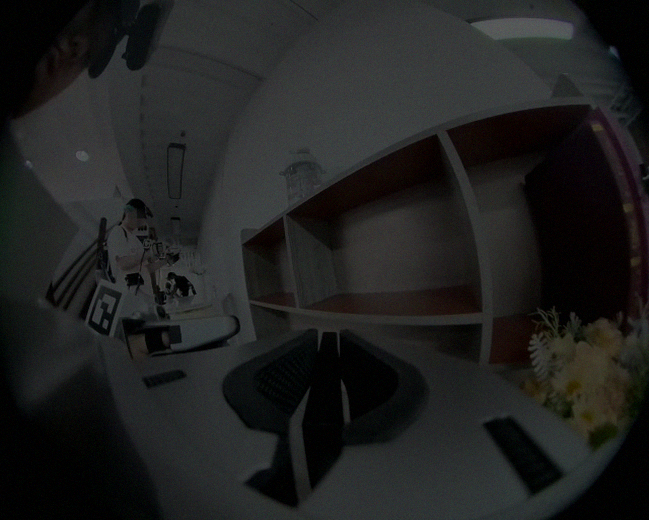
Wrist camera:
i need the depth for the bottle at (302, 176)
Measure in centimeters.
32.0 cm
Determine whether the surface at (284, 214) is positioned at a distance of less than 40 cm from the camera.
yes
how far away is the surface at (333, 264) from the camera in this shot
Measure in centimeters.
40.3 cm
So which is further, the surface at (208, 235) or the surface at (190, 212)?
the surface at (190, 212)
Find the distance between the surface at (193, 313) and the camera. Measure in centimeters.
70.2 cm
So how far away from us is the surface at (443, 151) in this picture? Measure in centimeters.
13.7 cm
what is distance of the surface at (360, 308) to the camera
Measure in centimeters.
24.1 cm
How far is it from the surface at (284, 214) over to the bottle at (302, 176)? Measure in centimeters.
9.7 cm
